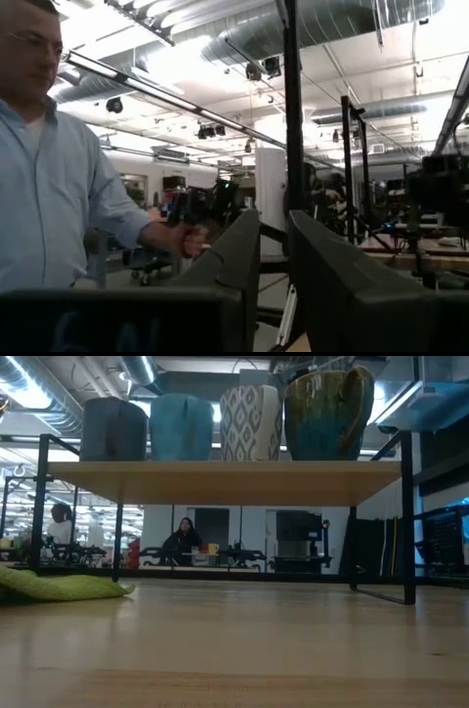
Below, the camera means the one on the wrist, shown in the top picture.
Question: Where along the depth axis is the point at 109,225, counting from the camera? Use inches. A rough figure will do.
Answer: 30

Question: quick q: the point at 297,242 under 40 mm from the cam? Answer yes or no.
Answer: no

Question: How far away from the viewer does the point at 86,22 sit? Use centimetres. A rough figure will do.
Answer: 250

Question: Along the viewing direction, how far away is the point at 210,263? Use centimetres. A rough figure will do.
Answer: 7

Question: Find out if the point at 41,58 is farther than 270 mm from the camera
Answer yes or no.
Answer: yes

